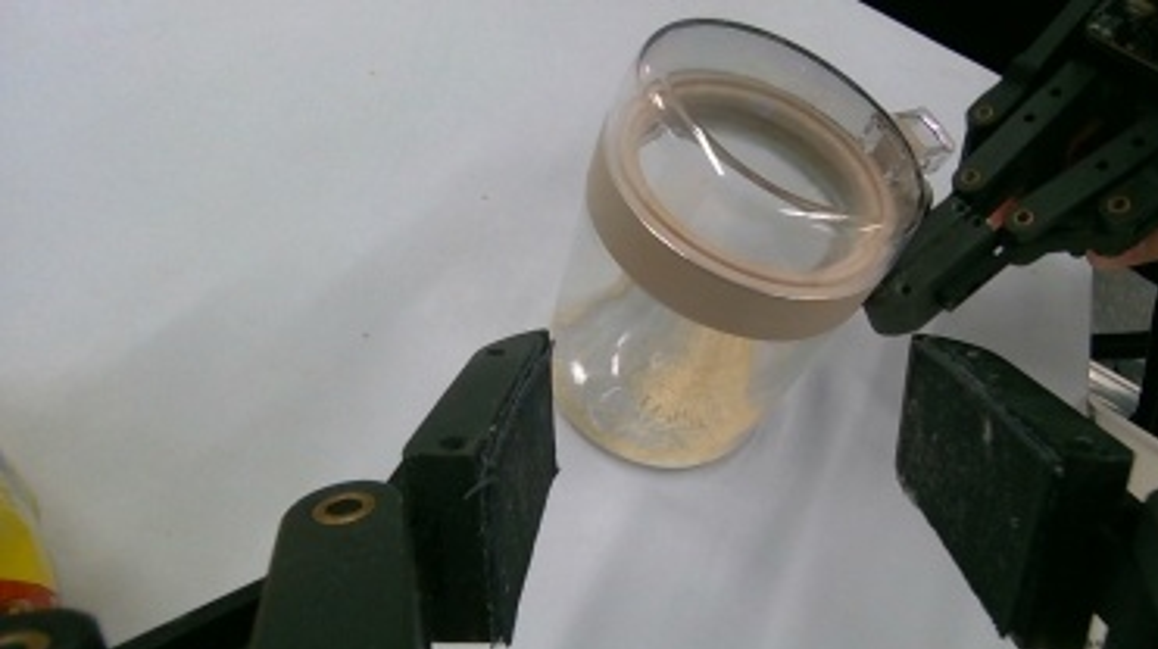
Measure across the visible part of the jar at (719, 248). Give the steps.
Real span: about 13.0 cm
Edge pixels: (612, 453), (819, 61)
Span in the image = sqrt((819 - 612)^2 + (453 - 61)^2) = 443 px
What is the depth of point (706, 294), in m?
0.167
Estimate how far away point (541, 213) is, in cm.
26.6
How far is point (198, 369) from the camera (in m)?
0.196
